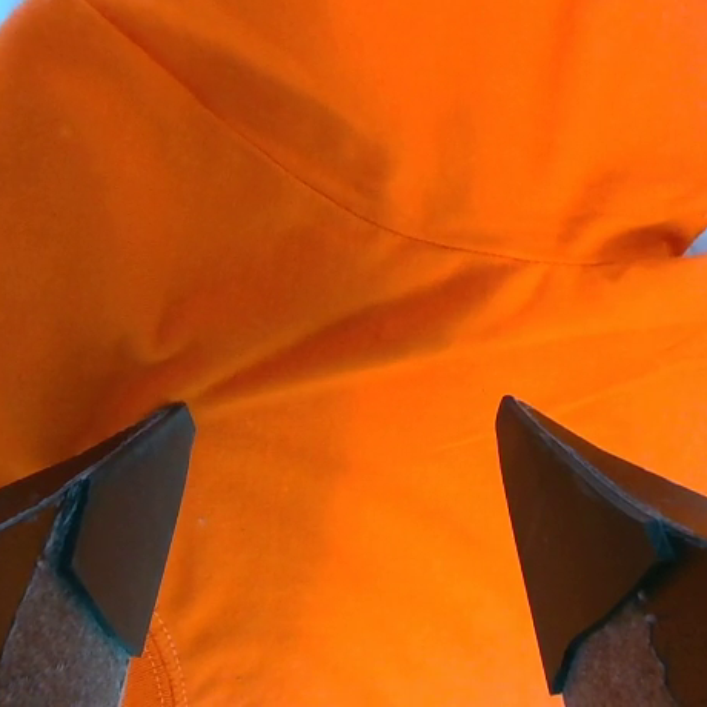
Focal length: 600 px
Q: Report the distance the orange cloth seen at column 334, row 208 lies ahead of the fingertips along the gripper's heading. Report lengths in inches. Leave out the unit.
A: 1.7
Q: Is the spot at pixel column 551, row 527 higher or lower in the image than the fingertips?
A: lower
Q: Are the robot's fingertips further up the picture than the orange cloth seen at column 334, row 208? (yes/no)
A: no
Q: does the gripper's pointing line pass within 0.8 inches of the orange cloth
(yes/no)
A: no
